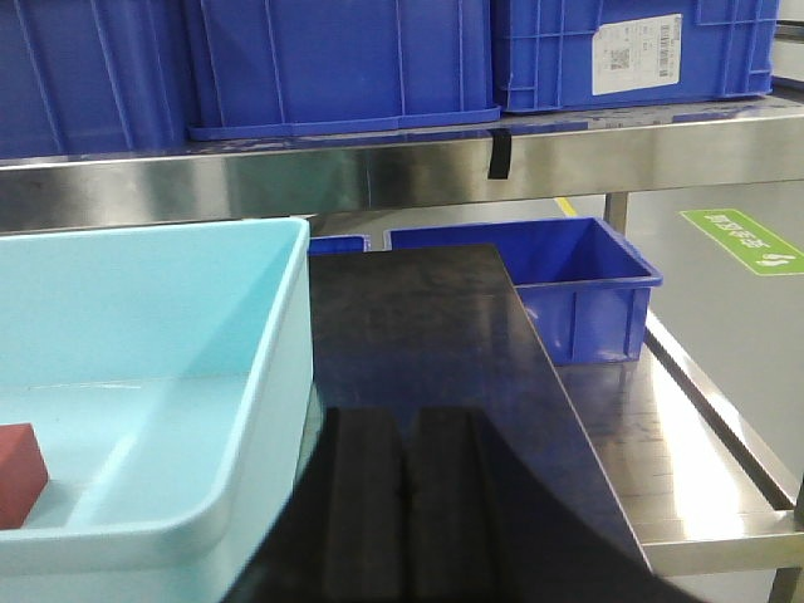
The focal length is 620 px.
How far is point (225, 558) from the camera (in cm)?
17.4
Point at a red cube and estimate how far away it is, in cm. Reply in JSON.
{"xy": [23, 471], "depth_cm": 29.2}
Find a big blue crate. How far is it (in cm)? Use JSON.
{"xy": [545, 68], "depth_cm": 70.0}
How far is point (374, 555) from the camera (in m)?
0.076
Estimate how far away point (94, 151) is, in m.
0.608
